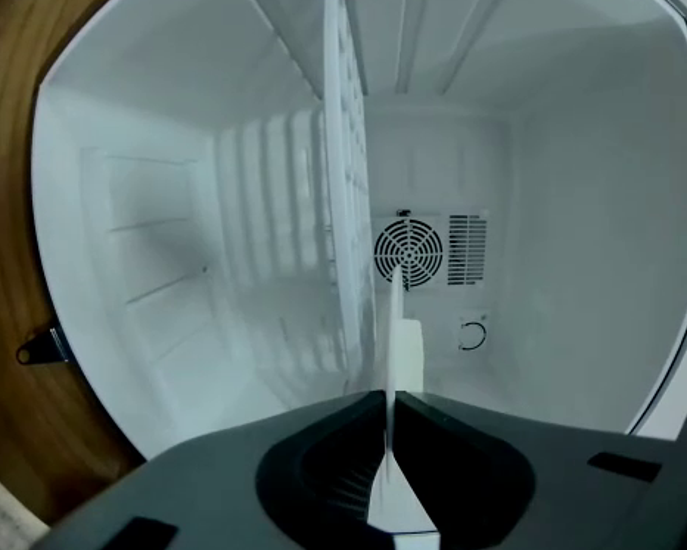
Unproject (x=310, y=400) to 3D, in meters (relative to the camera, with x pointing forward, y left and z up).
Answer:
(0.299, 0.053, -0.180)

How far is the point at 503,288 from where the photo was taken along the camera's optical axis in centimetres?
25.3

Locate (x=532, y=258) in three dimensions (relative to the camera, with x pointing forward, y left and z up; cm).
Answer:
(19.8, -21.4, 2.2)

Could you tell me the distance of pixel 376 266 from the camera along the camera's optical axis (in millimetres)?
286

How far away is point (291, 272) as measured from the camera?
315mm

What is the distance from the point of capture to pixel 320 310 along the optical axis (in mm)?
318

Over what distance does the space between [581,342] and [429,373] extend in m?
0.207

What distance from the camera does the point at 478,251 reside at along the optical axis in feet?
0.839

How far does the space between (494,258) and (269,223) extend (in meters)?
0.310

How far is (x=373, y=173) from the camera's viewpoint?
0.866 ft

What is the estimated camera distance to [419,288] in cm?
28.2

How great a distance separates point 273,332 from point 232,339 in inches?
2.73

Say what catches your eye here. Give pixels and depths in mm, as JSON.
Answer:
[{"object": "fridge", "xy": [577, 207], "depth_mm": 129}]

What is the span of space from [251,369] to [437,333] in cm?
30.3

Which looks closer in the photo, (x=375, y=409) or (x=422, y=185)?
(x=375, y=409)

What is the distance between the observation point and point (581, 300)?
0.131 m

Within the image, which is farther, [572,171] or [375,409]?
[572,171]

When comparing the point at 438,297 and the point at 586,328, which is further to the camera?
the point at 438,297
